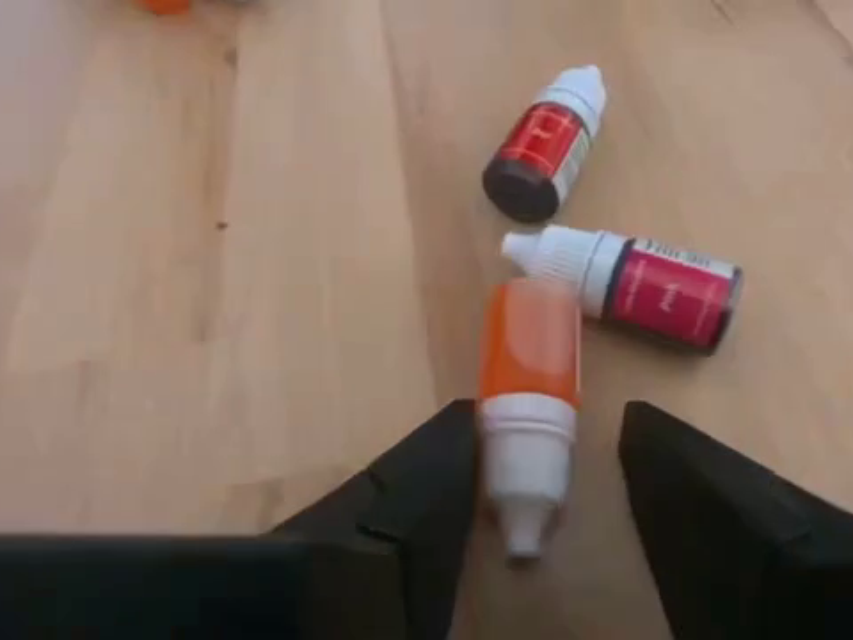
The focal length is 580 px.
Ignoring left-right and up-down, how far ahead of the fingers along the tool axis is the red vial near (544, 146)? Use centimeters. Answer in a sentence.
Projected onto the approach axis, the distance from the fingertips to the red vial near (544, 146) comes to 3.3 centimeters.

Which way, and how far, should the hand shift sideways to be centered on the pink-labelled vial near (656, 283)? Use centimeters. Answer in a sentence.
Laterally, the pink-labelled vial near (656, 283) lies away from the gripper tips by 1.7 centimeters right.

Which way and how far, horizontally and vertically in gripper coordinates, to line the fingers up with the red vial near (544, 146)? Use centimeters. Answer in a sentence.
In the gripper frame, pointing the fingers straight at the red vial near (544, 146) calls for a shift of 0.3 centimeters left and 4.8 centimeters up.

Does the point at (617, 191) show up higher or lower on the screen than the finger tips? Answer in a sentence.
In the picture, the point at (617, 191) appears higher than the finger tips.

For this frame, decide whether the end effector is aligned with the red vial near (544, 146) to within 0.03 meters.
No

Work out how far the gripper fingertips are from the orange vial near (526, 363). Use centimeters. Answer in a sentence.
The gap between the jaw tips and the orange vial near (526, 363) is about 1.9 centimeters.

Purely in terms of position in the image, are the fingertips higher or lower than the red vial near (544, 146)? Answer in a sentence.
In the image, the fingertips appear lower than the red vial near (544, 146).

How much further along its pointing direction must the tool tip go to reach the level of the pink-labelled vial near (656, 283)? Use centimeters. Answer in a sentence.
The gripper's remaining advance to be level with the pink-labelled vial near (656, 283) is 0.7 centimeters.

